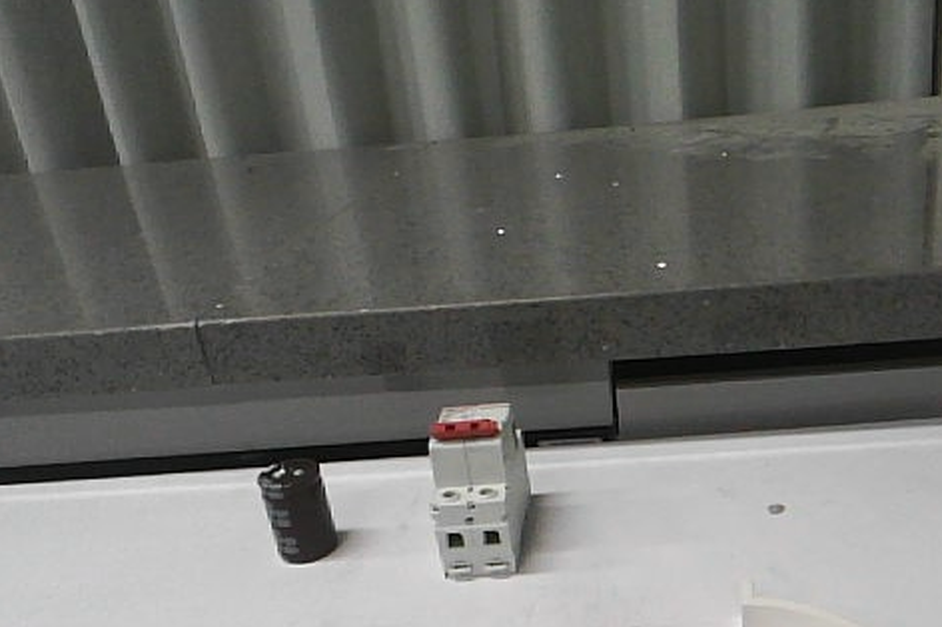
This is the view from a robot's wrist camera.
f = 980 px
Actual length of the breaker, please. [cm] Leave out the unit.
8.3

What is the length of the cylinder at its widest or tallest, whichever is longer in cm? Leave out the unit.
5.2

